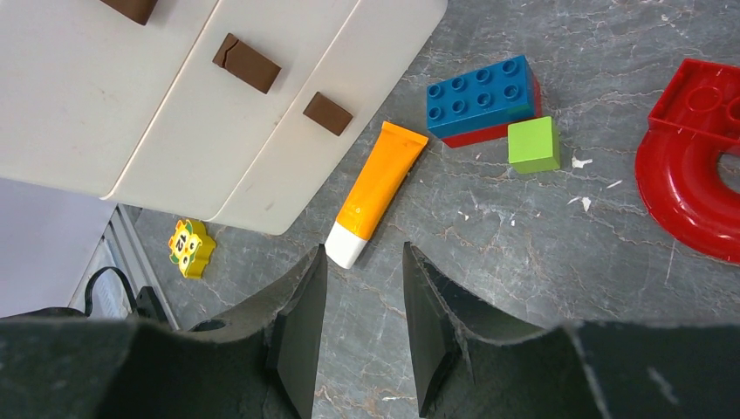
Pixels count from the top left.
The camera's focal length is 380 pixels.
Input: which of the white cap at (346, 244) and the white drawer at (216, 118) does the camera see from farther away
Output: white cap
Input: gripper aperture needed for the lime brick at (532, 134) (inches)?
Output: 1.1
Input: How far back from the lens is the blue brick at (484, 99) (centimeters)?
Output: 22.6
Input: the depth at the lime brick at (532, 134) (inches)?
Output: 8.6
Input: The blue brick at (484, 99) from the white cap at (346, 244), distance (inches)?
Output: 5.7
